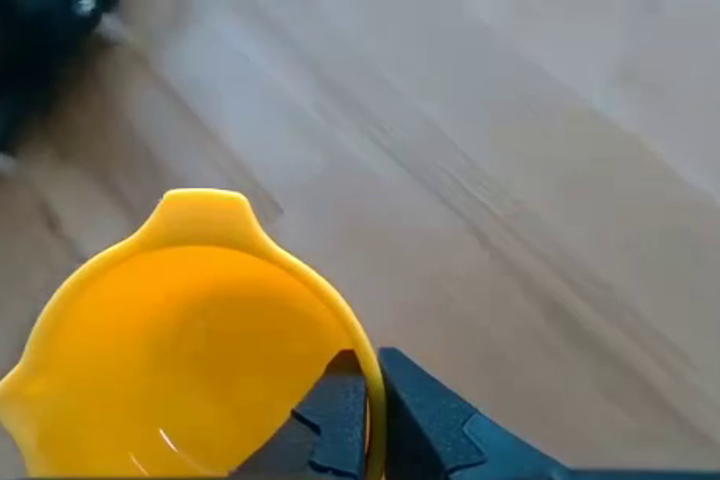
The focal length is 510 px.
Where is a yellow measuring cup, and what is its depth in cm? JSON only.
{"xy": [190, 334], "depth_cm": 13.0}
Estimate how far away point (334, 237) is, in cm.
23.4
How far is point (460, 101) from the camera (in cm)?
22.1
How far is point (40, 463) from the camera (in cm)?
10.1
